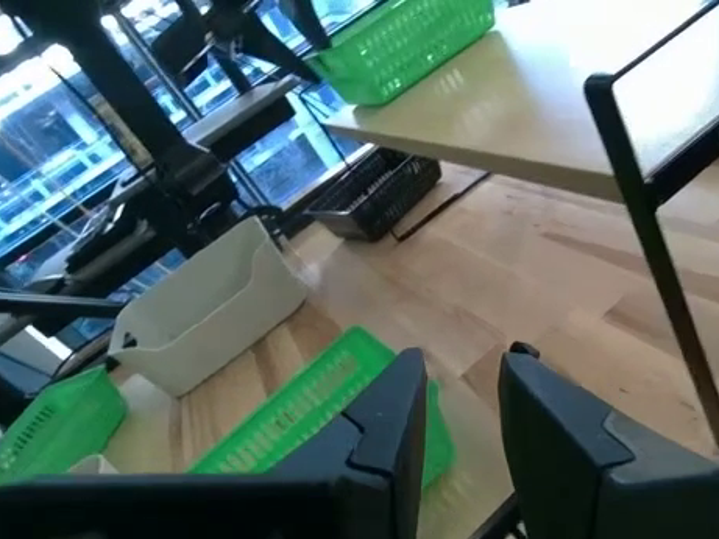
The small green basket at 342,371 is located 10.1 inches from the end effector's fingertips.
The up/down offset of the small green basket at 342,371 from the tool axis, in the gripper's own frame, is 5.0 inches down.
